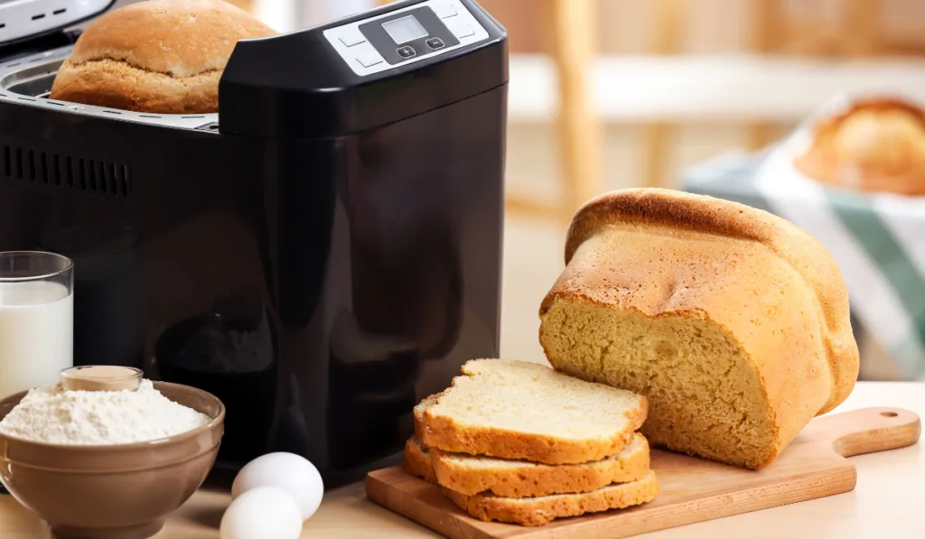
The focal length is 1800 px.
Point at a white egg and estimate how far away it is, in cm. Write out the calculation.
Pixel: (283, 478)
Edges: (241, 469), (323, 489)
Apparent size = sqrt((323 - 241)**2 + (489 - 469)**2) = 84 px
Actual size ~ 5.2 cm
Depth = focal length * actual size / apparent size = 1800 * 5.2 / 84 = 111.4 cm
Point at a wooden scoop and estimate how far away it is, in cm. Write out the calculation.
Pixel: (101, 378)
Edges: (61, 378), (141, 378)
Apparent size = 141 - 61 = 80 px
Actual size ~ 4.7 cm
Depth = focal length * actual size / apparent size = 1800 * 4.7 / 80 = 105.8 cm
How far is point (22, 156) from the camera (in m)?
1.191
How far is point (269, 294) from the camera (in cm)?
111.5
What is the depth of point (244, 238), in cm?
111.2
